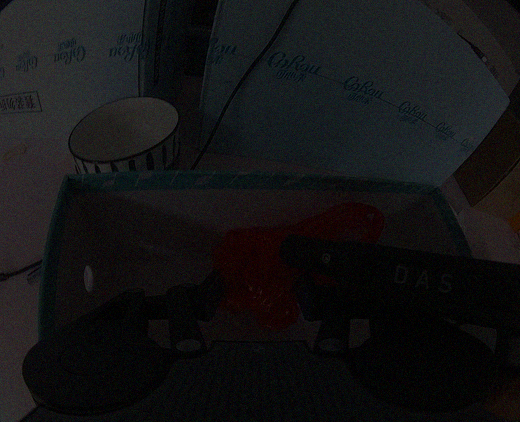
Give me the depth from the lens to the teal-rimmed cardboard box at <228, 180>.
about 13.4cm
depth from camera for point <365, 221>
about 15.1cm
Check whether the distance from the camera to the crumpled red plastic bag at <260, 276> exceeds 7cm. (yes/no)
yes
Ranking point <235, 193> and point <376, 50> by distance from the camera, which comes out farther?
point <376, 50>
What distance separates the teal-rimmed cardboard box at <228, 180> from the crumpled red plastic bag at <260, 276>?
about 6.2cm
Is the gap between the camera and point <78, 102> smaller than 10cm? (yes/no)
no
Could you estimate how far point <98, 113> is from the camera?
about 19.4cm
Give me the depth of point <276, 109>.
about 24.9cm
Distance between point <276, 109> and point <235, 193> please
about 15.2cm
